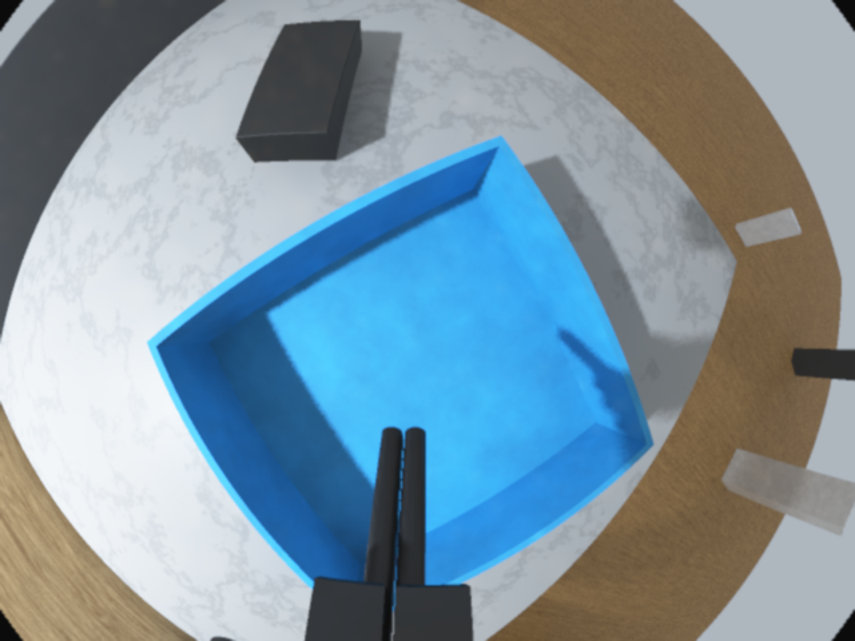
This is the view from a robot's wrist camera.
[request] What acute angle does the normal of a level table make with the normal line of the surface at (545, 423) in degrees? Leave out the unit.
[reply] 0
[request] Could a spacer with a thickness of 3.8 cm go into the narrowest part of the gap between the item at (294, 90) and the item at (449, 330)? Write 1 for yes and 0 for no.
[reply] 1
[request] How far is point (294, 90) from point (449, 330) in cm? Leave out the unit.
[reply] 23.2
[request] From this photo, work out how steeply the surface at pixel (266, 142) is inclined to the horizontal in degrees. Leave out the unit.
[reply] 89
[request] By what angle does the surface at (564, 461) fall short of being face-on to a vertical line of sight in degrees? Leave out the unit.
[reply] 90
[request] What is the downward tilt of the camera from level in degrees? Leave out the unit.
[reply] 83
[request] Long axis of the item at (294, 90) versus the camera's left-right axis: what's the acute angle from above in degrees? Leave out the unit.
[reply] 86
